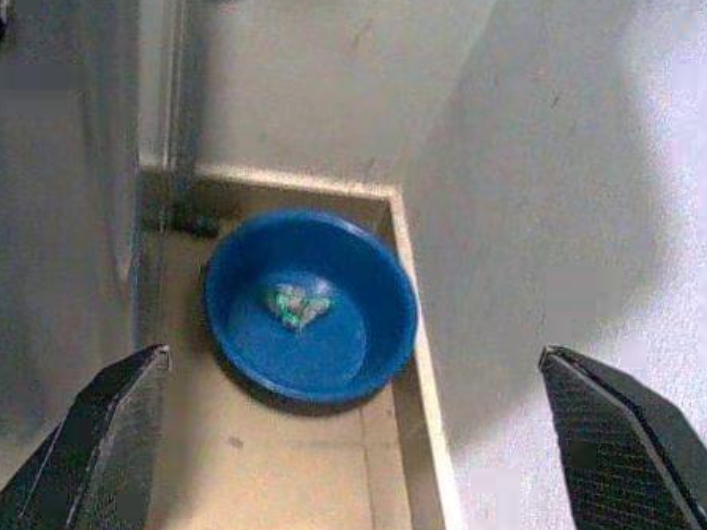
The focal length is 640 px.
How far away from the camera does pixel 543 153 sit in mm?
554

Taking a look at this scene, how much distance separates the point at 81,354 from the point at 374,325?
0.640m

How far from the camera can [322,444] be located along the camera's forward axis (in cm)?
77.0

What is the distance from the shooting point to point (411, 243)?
0.805 m

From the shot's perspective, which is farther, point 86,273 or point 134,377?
point 86,273

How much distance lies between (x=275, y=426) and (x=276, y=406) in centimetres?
2.8

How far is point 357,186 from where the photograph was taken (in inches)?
35.91

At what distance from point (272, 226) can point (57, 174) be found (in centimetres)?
67.6

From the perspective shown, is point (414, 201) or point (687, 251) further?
point (414, 201)

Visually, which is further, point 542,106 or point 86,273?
point 542,106

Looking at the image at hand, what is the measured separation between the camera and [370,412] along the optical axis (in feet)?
2.658

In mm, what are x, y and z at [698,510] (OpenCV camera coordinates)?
(39, 28, 74)

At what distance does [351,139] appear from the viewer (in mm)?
851

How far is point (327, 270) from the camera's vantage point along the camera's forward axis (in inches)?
34.70

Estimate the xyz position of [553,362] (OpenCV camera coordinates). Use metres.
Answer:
(0.033, 0.016, 0.109)

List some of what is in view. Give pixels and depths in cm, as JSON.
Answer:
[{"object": "blue basin", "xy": [310, 303], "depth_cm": 86.7}]

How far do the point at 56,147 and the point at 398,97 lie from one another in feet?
2.273

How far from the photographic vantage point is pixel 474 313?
65.4cm
